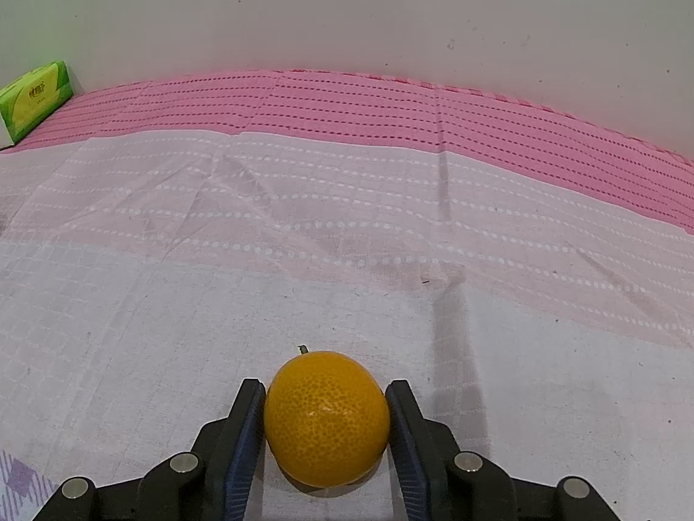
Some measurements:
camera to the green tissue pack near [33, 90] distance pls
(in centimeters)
29.8 cm
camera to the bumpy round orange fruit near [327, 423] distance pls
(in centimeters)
9.1 cm
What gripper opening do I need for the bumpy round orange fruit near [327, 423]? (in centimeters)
3.4 cm
